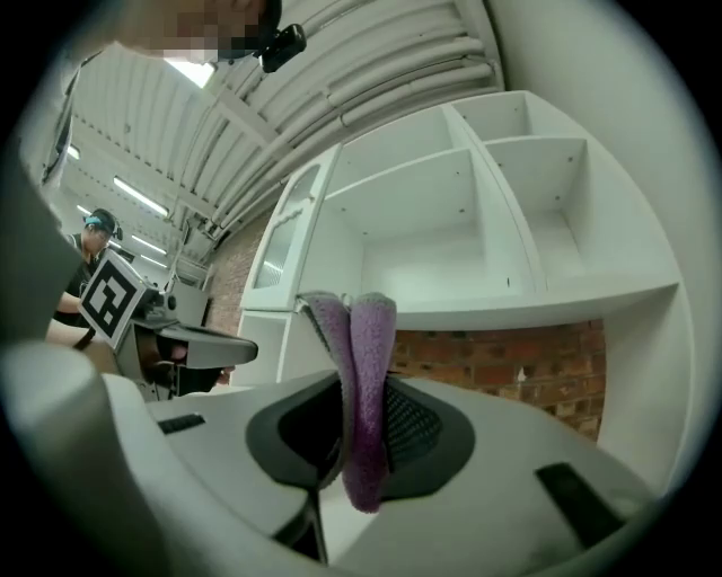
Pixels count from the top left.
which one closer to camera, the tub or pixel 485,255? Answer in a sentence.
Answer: I can't see the tub here.
In three-dimensional space, how far apart are the cloth at 368,384 and pixel 483,209? Roughly is fine. Tell me briefly.
Answer: approx 411 mm
